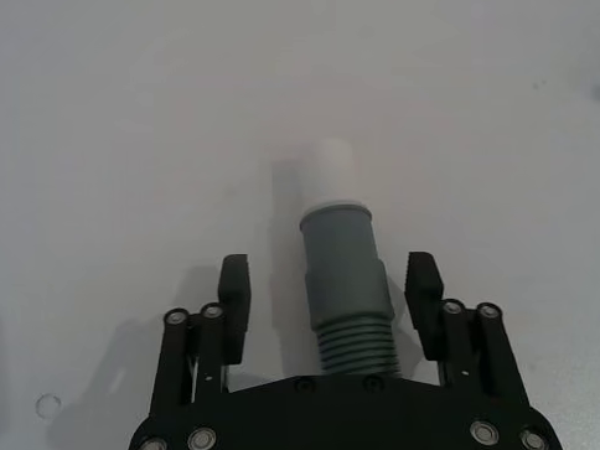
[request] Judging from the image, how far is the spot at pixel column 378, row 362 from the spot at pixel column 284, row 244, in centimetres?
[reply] Around 6.1 cm.
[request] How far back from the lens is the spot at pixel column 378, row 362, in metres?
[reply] The depth is 0.151 m.
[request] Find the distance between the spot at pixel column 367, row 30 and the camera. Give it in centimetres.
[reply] About 22.6 cm from the camera.
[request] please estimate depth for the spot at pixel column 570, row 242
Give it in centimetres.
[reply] Approximately 19.0 cm.
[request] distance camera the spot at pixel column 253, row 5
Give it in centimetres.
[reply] Roughly 22.9 cm from the viewpoint.
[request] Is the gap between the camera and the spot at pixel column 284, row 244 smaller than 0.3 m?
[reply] Yes
